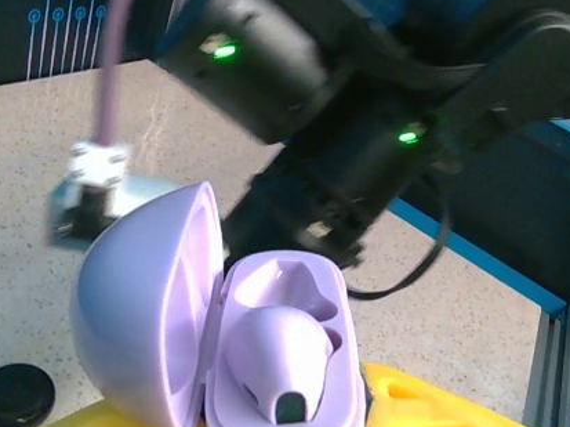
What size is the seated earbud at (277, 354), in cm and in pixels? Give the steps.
True span ≈ 1.4 cm
Endpoints: (263, 415), (288, 307)
Span in pixels = √((288 − 263)² + (415 − 307)²) = 111 px
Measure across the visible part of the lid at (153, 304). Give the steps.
True span ≈ 1.8 cm
Endpoints: (74, 292), (205, 313)
Span in pixels = √((205 − 74)² + (313 − 292)²) = 133 px
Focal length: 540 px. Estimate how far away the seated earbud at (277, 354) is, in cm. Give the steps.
Distance = focal length × true span ÷ span in pixels = 540 × 1.4 ÷ 111 = 6.8 cm
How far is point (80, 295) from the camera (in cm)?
6.7
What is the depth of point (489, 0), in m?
0.18
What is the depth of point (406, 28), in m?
0.24
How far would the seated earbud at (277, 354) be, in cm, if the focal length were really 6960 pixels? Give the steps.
Distance = focal length × true span ÷ span in pixels = 6960 × 1.4 ÷ 111 = 87.8 cm
